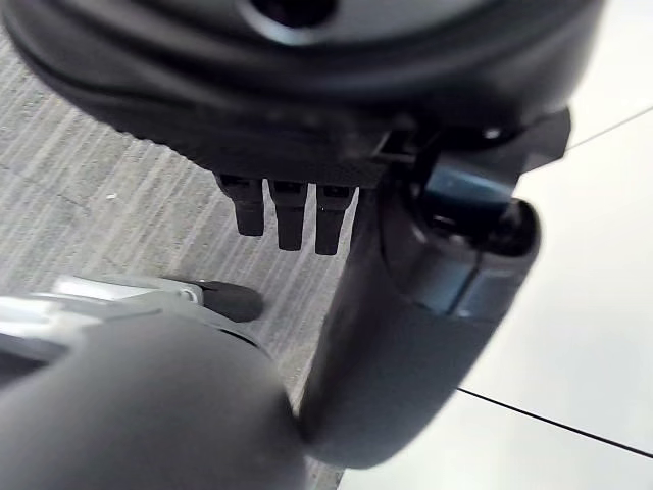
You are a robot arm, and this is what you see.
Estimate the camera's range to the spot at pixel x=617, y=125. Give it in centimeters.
40.3
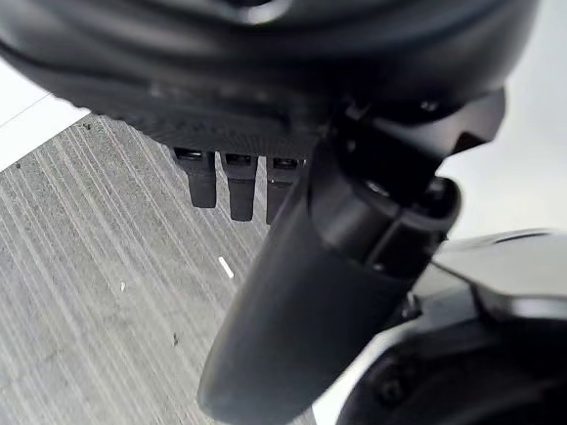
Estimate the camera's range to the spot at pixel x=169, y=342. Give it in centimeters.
59.8
